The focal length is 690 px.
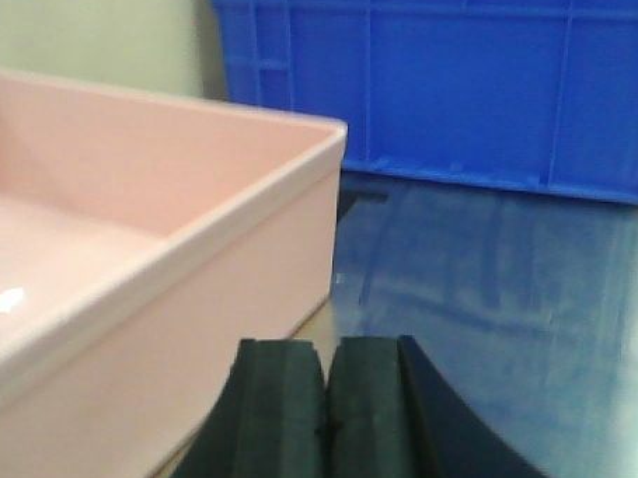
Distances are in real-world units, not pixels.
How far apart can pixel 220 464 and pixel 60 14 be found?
1.881ft

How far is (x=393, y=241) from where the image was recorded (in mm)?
456

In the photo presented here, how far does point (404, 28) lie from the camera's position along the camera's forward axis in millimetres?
497

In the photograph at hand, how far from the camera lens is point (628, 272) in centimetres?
42.1

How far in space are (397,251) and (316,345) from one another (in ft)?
0.375

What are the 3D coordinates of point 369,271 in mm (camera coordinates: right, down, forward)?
(30, 20, 423)

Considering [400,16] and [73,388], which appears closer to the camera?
[73,388]

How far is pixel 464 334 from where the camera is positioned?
36.8cm

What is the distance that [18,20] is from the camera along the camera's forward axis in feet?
1.944

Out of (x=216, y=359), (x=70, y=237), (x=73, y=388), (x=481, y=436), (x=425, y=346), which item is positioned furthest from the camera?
(x=70, y=237)

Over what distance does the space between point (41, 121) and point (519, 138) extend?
1.109 ft

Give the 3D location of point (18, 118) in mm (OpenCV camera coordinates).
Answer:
(-213, -86, 494)

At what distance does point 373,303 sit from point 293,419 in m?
0.305

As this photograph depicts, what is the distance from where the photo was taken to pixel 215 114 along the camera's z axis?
1.324 ft

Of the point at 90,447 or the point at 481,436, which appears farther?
the point at 90,447

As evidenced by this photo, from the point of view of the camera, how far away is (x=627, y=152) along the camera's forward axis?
477mm

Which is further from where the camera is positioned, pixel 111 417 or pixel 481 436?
pixel 111 417

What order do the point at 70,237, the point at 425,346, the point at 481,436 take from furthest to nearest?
1. the point at 70,237
2. the point at 425,346
3. the point at 481,436

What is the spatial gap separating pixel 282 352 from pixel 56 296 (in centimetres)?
33.8

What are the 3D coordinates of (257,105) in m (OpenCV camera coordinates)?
(-0.052, -0.111, 0.575)

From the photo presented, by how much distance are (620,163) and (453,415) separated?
1.450ft

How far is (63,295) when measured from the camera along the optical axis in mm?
409

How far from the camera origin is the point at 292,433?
0.285 feet
